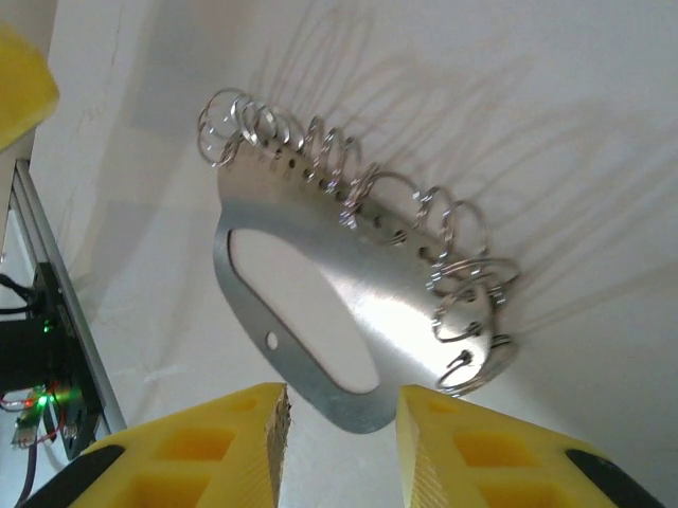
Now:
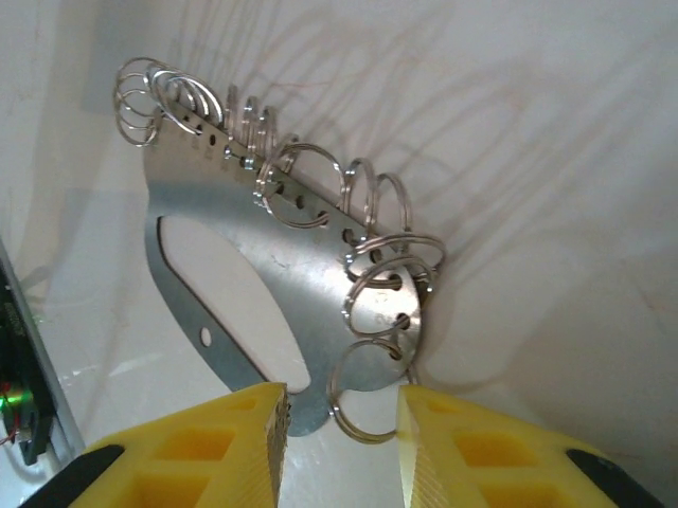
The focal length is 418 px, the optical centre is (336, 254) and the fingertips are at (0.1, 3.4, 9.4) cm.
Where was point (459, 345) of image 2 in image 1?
[527, 351]
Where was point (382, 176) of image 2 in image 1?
[460, 202]
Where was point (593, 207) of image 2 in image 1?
[657, 240]
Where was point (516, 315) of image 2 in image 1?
[582, 327]
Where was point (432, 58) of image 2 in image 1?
[510, 104]
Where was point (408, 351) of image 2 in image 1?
[479, 356]
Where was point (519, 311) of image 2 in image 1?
[585, 323]
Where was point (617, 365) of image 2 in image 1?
out of view
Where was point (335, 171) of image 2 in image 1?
[413, 196]
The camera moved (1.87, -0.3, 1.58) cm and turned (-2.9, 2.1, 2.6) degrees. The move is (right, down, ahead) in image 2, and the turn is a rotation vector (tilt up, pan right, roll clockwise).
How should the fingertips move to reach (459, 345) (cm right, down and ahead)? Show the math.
Same point in image 1: (527, 351)
Lens distortion: small
Corrected for the turn = (527, 351) rotated by (2.9, -2.1, -2.6) degrees = (511, 319)
Disparity in x = 511 - 459 = 52 px
Pixels from centre = 511 - 336 = 175 px
Depth = (focal length * move right - pixels from centre * move ahead) / disparity = (418 * 1.87 - 175 * 1.58) / 52 = (781.66 - 276.5) / 52 = 505.16 / 52 = 9.7 cm
Right of the camera = (x - centre x) * depth / focal length = (459 - 336) * 9.7 / 418 = 2.9 cm
Down from the camera = (y - centre y) * depth / focal length = (345 - 254) * 9.7 / 418 = 2.1 cm
Offset = (right, down, depth) - fingertips = (2.9, 2.1, 9.7) - (0.1, 3.4, 9.4) = (2.8, -1.3, 0.3) cm
Would the fingertips close on that exact spot? maybe
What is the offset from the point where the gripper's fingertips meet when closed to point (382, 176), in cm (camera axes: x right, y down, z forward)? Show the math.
Same point in image 1: (460, 202)
Lens distortion: small
Corrected for the turn = (460, 202) rotated by (2.9, -2.1, -2.6) degrees = (441, 176)
Disparity in x = 441 - 382 = 59 px
Pixels from centre = 441 - 336 = 105 px
Depth = (focal length * move right - pixels from centre * move ahead) / disparity = (418 * 1.87 - 105 * 1.58) / 59 = (781.66 - 165.9) / 59 = 615.76 / 59 = 10.4 cm
Right of the camera = (x - centre x) * depth / focal length = (382 - 336) * 10.4 / 418 = 1.1 cm
Down from the camera = (y - centre y) * depth / focal length = (176 - 254) * 10.4 / 418 = -1.9 cm
Offset = (right, down, depth) - fingertips = (1.1, -1.9, 10.4) - (0.1, 3.4, 9.4) = (1.0, -5.3, 1.0) cm
Would the fingertips close on that exact spot? no
